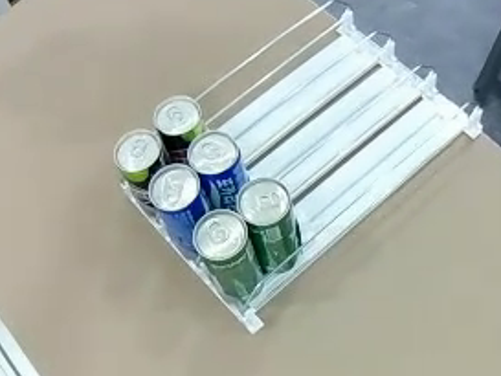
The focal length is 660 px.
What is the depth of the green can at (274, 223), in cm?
64.5
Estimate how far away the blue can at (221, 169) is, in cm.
66.0
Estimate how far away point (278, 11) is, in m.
0.892
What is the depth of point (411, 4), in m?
2.042
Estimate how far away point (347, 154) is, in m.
0.792
